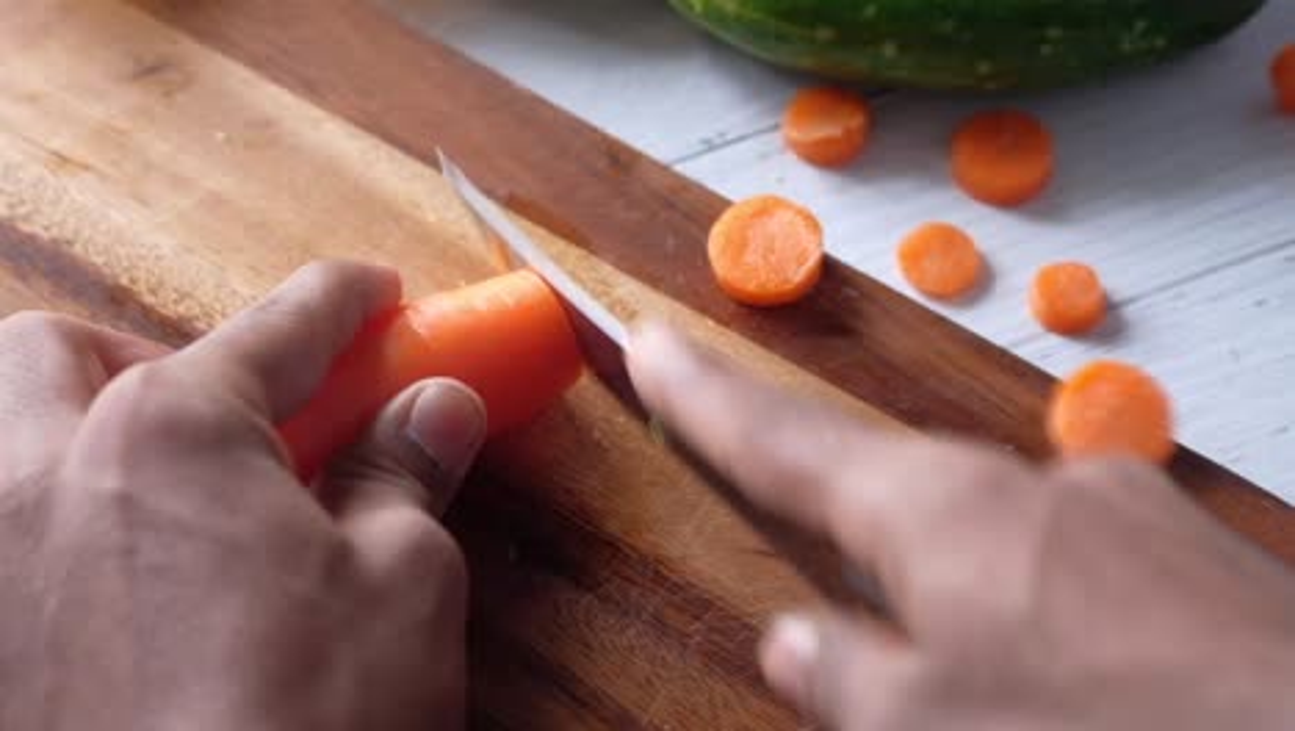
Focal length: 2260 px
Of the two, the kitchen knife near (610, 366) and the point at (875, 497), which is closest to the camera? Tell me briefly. The point at (875, 497) is closest.
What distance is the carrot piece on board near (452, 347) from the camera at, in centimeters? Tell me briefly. I'd estimate 43.4cm.
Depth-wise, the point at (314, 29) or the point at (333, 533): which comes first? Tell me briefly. The point at (333, 533) is closer to the camera.
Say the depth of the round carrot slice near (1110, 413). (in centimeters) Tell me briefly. About 44.5cm.
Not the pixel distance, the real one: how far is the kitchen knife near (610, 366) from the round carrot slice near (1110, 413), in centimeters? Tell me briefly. Close to 9.9cm.
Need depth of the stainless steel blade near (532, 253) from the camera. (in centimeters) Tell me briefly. I'd estimate 44.6cm.
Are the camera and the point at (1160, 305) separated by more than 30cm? yes
